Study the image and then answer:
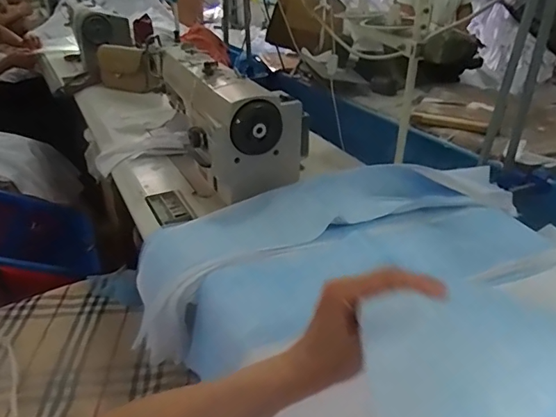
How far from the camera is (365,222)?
0.784 metres

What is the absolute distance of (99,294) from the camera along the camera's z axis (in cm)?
112.6

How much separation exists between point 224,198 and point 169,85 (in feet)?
1.413

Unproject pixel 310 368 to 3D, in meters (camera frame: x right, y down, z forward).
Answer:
(0.024, 0.119, 0.345)

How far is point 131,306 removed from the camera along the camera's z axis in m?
1.096

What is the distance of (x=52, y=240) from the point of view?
1596mm

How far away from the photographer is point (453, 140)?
123.7 centimetres

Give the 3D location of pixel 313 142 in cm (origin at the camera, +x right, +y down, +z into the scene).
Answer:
(8.5, -15.9, 112.2)

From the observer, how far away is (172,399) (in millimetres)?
355

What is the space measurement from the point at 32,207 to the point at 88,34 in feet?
2.071

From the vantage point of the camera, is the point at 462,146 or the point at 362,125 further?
the point at 362,125

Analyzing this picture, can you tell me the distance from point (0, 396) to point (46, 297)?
0.273 meters

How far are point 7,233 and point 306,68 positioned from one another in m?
1.193

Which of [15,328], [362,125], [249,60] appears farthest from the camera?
[249,60]

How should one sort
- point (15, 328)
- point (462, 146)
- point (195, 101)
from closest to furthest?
point (195, 101), point (15, 328), point (462, 146)

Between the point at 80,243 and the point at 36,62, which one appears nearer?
the point at 80,243

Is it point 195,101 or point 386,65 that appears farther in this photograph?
point 386,65

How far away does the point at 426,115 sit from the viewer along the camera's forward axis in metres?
1.332

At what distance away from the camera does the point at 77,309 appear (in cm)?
109.3

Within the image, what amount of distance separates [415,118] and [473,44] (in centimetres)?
46.6

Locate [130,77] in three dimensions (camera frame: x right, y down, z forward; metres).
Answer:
(-0.488, -0.433, 1.531)

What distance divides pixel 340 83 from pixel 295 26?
0.275 metres

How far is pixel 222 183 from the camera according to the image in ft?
2.843
